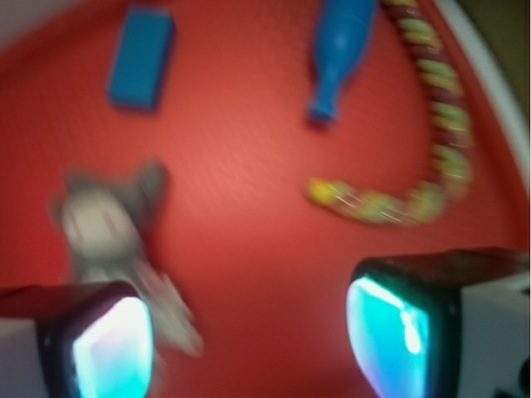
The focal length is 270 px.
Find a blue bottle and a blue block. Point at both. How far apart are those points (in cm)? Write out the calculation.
Blue bottle: pixel (347, 20), depth ≈ 14.7 cm
Blue block: pixel (148, 33), depth ≈ 16.0 cm
Gap in the image plane ≈ 11.7 cm
Depth gap = 16.0 - 14.7 = 1.3 cm
Distance = √(gap in the image plane² + depth gap²) = √(11.7² + 1.3²) = 11.8 cm
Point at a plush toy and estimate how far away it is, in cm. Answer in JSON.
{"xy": [102, 215], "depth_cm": 12.7}
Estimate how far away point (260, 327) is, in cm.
17.0
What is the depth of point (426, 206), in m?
0.162
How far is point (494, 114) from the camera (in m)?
0.165
